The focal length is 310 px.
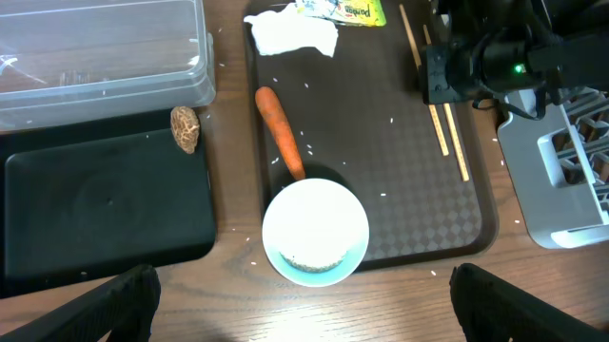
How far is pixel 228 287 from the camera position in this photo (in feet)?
1.232

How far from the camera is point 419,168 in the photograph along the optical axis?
0.415 metres

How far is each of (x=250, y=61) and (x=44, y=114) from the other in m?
0.257

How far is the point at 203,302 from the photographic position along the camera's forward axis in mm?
371

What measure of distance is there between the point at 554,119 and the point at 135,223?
1.686 ft

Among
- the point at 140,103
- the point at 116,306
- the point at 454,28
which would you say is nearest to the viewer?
the point at 116,306

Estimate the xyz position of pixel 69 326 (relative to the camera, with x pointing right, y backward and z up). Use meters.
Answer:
(-0.047, -0.060, -0.031)

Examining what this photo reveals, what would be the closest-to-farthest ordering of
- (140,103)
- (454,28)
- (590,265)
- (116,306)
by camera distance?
(116,306)
(454,28)
(140,103)
(590,265)

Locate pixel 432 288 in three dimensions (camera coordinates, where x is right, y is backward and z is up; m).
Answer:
(0.158, -0.387, -0.147)

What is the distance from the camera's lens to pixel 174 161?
0.401 metres

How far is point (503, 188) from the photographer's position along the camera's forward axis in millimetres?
418

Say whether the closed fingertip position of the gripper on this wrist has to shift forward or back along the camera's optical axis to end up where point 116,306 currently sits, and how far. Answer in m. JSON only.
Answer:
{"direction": "back", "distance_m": 0.021}

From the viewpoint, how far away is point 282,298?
376 mm

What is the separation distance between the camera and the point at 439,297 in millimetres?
385

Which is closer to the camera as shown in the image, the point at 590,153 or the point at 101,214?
the point at 101,214

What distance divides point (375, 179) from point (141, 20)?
37.0cm

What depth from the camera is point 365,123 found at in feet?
1.393

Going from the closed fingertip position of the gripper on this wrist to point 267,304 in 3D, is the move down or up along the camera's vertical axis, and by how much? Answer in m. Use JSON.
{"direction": "down", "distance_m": 0.128}

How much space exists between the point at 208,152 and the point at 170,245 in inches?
4.98

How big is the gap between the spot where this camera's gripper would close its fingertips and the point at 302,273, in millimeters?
281

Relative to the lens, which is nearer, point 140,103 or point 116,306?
point 116,306

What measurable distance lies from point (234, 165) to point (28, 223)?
26.1 cm

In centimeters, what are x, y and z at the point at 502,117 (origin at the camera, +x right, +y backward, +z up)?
(28.2, -44.0, 7.8)

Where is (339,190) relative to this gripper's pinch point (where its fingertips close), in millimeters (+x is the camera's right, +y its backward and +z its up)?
(39, -265, 12)

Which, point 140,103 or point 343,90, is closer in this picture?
point 140,103

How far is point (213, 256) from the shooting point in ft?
1.254

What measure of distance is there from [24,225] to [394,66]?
52.7 centimetres
